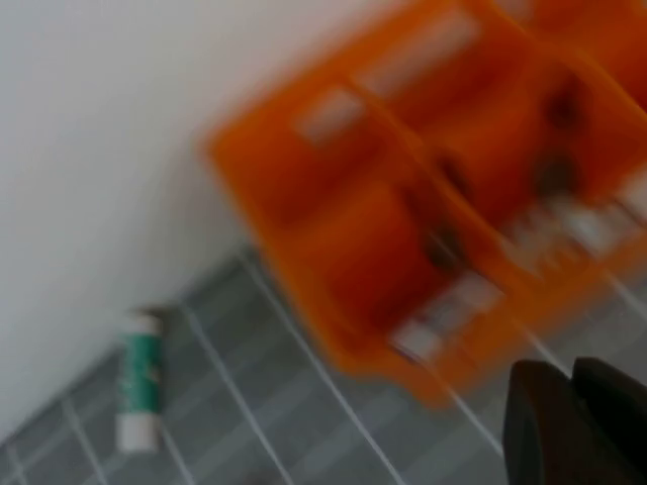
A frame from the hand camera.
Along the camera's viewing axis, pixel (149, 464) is 36.4 centimetres out.
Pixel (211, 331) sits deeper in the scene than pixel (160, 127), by 9.1 centimetres.
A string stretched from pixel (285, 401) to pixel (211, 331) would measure 6.8 centimetres.
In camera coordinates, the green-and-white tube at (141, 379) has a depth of 38.0 centimetres.
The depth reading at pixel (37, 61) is 23.2 centimetres.
